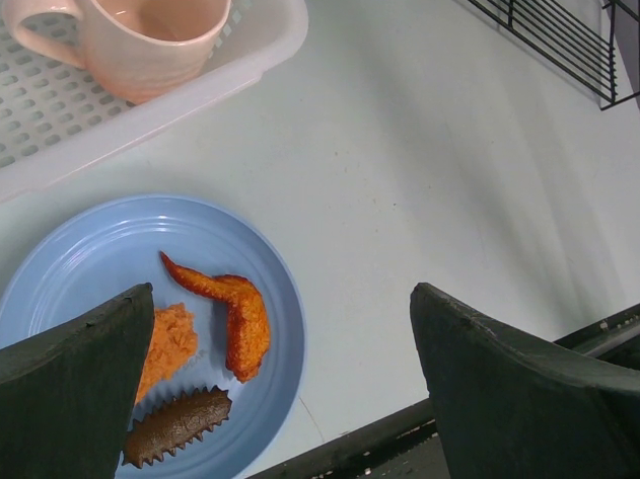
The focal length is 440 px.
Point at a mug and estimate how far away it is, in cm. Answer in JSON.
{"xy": [141, 18], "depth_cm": 32.9}
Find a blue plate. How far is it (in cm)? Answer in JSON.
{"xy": [93, 258], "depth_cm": 28.7}
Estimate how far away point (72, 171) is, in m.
0.20
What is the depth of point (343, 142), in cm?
40.7
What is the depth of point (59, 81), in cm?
30.4
